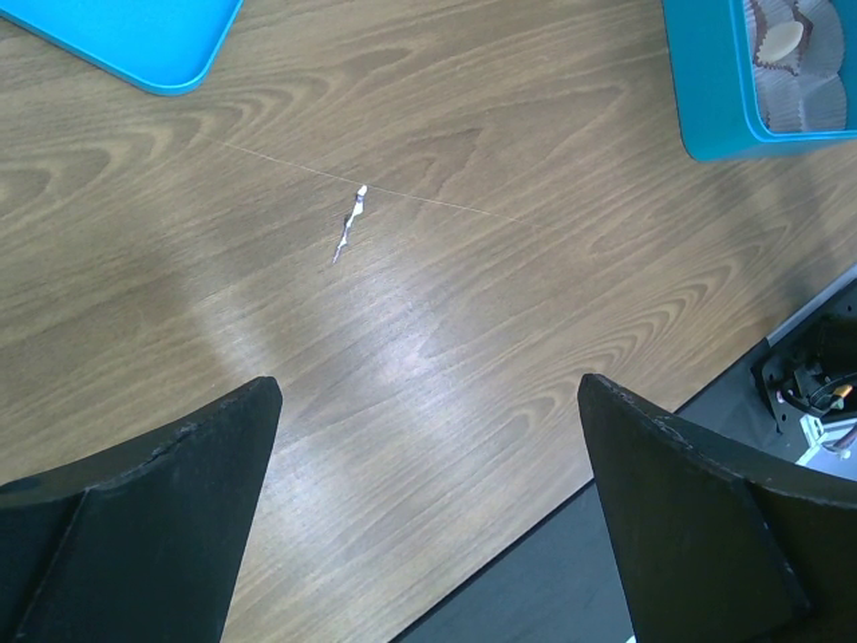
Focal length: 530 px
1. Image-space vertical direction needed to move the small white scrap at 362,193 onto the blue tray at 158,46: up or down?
up
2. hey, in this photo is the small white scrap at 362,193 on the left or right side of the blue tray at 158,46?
right
